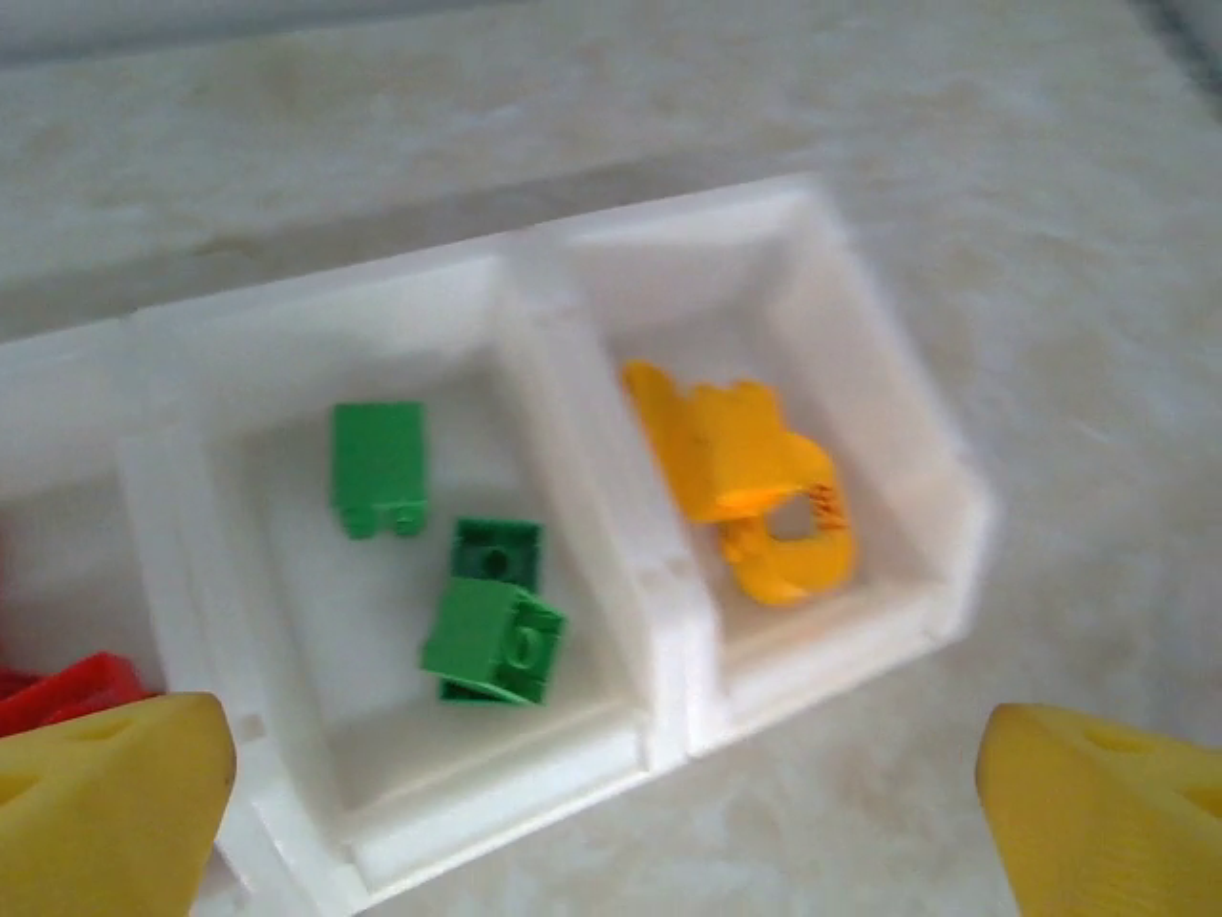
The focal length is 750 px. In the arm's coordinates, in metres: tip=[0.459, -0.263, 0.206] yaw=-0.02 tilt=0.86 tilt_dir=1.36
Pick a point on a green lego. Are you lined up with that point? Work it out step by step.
Green lego: at (379, 459)
Going straight down, the gripper lands at: (493, 757)
Error right in the image ≈ -0.046 m
Error up in the image ≈ 0.095 m
Image right, in the arm's axes = (cos(yaw), sin(yaw)) = (cos(-0.02), sin(-0.02)) = (1.000, -0.020)
Image up, in the arm's axes = (-sin(yaw), cos(yaw)) = (0.020, 1.000)
Move = error right × image right + error up × image up = -0.046 × (1.000, -0.020) + 0.095 × (0.020, 1.000) = (-0.044, 0.096) m
New position = tip + move = (0.459, -0.263) + (-0.044, 0.096) = (0.415, -0.167) m
Distance to move = √((-0.044)² + 0.096²) = 0.106 m
Lined up (within 0.02 m)? 0.106 ≥ 0.02, so no
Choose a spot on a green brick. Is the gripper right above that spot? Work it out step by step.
Green brick: at (493, 549)
Going straight down, the gripper lands at: (493, 757)
Error right in the image ≈ -0.003 m
Error up in the image ≈ 0.069 m
Image right, in the arm's axes = (cos(yaw), sin(yaw)) = (cos(-0.02), sin(-0.02)) = (1.000, -0.020)
Image up, in the arm's axes = (-sin(yaw), cos(yaw)) = (0.020, 1.000)
Move = error right × image right + error up × image up = -0.003 × (1.000, -0.020) + 0.069 × (0.020, 1.000) = (-0.002, 0.069) m
New position = tip + move = (0.459, -0.263) + (-0.002, 0.069) = (0.457, -0.194) m
Distance to move = √((-0.002)² + 0.069²) = 0.069 m
Lined up (within 0.02 m)? 0.069 ≥ 0.02, so no
